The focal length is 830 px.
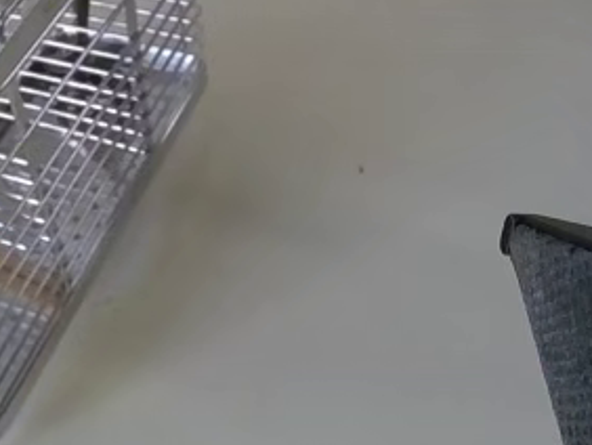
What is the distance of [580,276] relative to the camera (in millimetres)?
94

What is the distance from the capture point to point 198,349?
313mm

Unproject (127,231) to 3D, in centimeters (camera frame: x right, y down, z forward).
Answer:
(-7.1, 0.4, 34.6)

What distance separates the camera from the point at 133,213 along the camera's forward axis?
0.35 metres

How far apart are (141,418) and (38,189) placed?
91 millimetres

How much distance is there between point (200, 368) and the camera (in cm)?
30.8

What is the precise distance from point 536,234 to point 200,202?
0.860 ft

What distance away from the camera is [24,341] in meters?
0.30

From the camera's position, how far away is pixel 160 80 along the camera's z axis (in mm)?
366

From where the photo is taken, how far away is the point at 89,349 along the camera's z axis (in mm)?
312

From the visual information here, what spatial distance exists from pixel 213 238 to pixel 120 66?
80 mm

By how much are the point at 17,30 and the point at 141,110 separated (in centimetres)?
12.7

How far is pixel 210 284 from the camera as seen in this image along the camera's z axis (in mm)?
330

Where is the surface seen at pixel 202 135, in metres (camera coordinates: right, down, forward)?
(-0.043, -0.040, 0.380)

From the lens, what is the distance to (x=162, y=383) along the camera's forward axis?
0.30m

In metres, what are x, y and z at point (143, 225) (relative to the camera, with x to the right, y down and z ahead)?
(-0.064, 0.001, 0.348)
